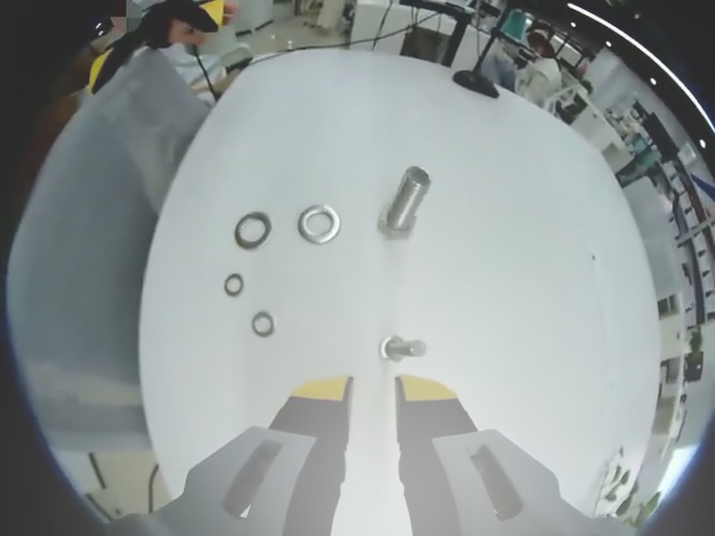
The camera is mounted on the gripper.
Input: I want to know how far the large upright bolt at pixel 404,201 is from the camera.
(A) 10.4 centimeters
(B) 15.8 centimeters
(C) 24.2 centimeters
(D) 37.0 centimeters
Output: (B)
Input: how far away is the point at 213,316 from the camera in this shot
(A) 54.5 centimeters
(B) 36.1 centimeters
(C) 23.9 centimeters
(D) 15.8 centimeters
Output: (D)
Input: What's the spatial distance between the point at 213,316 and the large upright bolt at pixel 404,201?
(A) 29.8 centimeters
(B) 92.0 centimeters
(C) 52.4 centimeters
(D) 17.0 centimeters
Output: (D)
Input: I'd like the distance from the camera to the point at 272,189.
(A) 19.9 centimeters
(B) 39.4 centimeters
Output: (A)
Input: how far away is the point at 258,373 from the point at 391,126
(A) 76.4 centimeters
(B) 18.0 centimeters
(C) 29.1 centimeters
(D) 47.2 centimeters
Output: (C)
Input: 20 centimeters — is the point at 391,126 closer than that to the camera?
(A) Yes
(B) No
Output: (B)
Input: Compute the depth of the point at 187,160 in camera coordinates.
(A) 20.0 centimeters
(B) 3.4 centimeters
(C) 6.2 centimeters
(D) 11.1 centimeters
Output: (A)
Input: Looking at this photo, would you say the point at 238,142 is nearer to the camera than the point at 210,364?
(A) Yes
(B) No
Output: (B)
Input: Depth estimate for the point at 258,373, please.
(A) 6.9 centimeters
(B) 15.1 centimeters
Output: (B)
